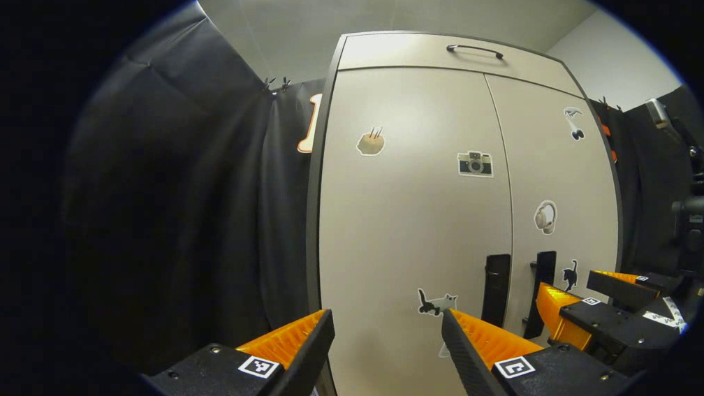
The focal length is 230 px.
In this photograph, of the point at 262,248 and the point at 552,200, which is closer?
the point at 552,200

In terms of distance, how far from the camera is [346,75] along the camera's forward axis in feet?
1.07

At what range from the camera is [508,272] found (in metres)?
0.19

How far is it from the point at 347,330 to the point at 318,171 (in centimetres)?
24.4

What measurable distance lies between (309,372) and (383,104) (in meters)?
0.34

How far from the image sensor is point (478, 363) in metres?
0.06

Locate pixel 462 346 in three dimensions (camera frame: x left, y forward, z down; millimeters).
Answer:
(-53, 80, 87)

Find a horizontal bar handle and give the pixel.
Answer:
(475, 50)

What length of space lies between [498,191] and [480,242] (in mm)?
79

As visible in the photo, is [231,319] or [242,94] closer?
[231,319]

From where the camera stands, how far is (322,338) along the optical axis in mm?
110

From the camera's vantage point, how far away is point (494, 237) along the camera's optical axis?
0.762 ft

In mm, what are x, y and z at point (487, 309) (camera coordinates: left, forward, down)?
(-150, 189, 143)

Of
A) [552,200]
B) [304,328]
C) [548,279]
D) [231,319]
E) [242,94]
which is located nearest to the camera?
[304,328]

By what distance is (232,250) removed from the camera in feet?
2.09

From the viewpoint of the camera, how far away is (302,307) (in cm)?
68.4

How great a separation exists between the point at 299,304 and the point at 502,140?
0.78 m

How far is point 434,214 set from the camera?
25.6 cm

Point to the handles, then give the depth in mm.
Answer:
(545,274), 169 mm
